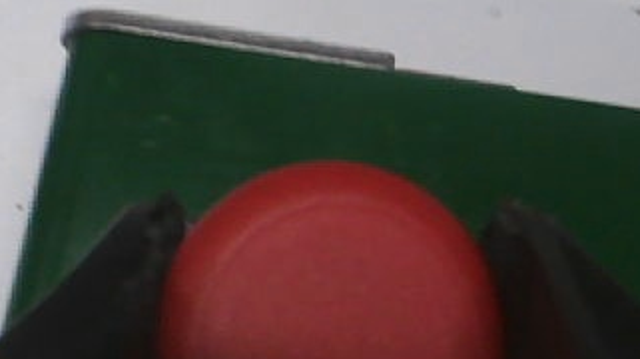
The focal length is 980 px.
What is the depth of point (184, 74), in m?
0.232
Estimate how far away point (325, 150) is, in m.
0.231
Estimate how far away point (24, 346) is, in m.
0.085
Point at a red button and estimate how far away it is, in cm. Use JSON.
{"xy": [333, 338], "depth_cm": 10.1}
